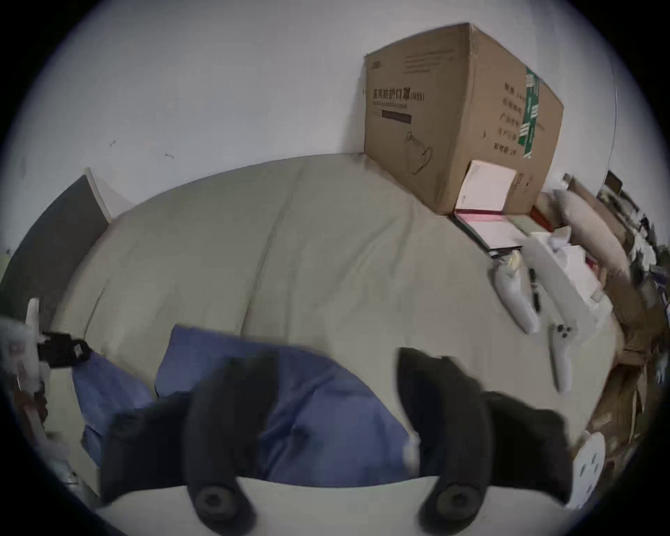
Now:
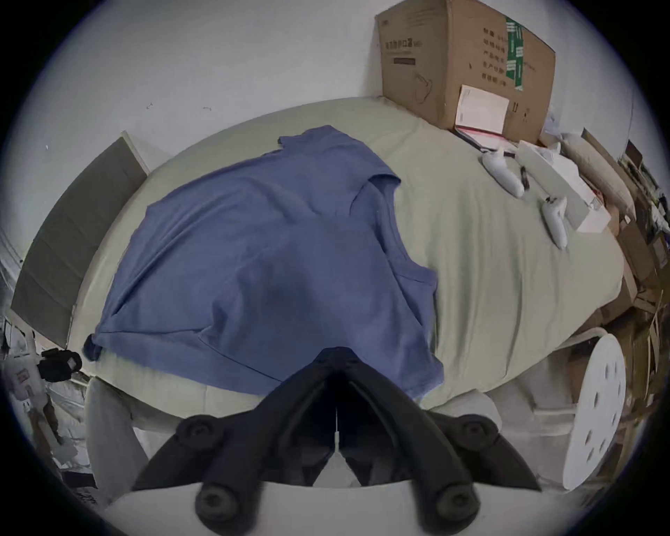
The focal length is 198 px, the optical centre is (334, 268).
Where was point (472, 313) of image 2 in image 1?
hidden
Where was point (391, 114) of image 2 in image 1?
[377, 188]
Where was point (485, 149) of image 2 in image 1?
[493, 252]
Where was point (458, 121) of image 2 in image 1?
[458, 205]
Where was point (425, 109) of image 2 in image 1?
[419, 183]
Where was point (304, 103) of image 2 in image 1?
[276, 158]
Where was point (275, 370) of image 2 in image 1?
out of view
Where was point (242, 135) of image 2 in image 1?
[199, 203]
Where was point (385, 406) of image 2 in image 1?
on the gripper
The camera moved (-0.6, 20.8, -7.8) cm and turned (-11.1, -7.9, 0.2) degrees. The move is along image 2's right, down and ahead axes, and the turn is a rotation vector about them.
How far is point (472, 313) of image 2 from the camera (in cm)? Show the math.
Same point in image 1: hidden, so can't triangulate
Depth ≈ 16.9 cm
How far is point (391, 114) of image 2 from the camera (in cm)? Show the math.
Same point in image 1: (377, 188)
Lens distortion: too large to triangulate
Depth ≈ 53.1 cm
